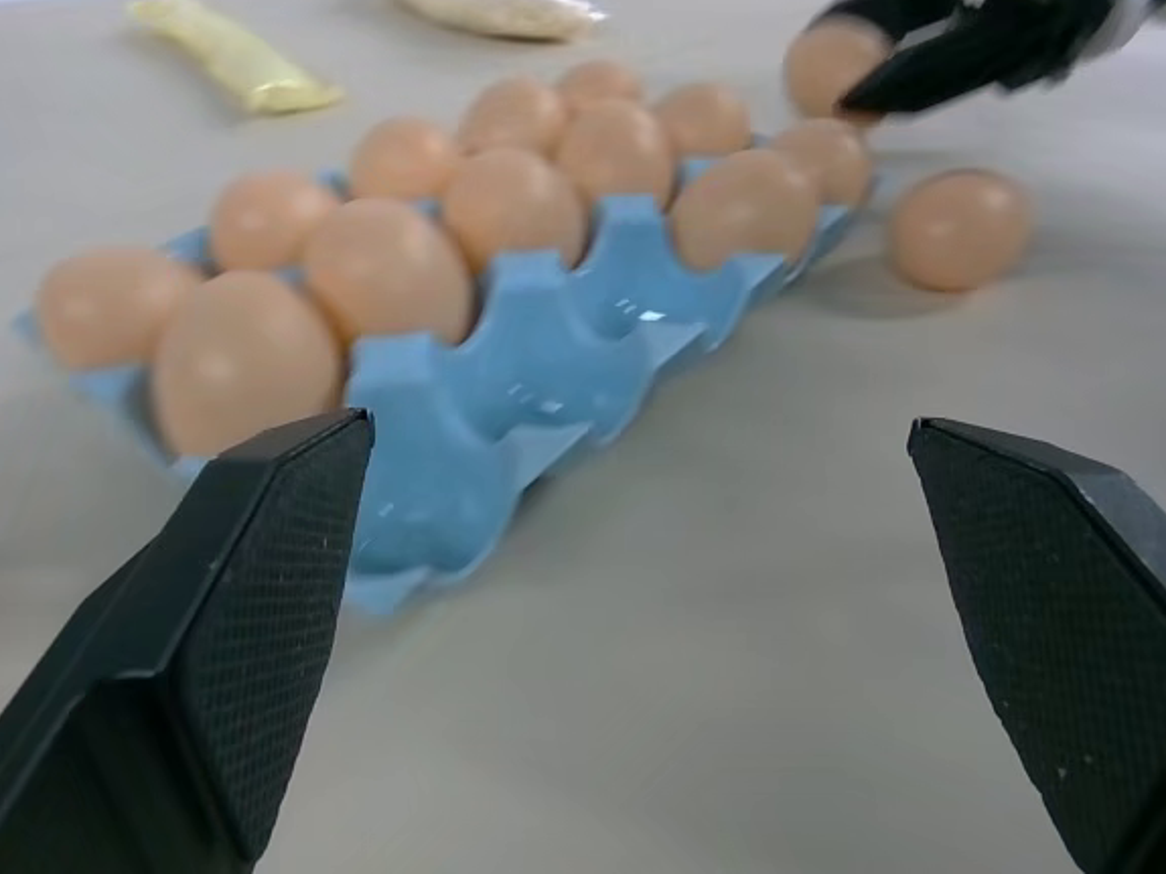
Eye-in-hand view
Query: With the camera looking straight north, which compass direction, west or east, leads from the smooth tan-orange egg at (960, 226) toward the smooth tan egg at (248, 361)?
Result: west
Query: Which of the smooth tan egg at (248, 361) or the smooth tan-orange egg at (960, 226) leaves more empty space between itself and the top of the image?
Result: the smooth tan egg
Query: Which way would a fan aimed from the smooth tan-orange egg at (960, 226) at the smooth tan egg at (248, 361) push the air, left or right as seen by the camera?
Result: left
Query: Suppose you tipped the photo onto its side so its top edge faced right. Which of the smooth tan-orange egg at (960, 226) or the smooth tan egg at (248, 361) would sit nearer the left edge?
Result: the smooth tan egg
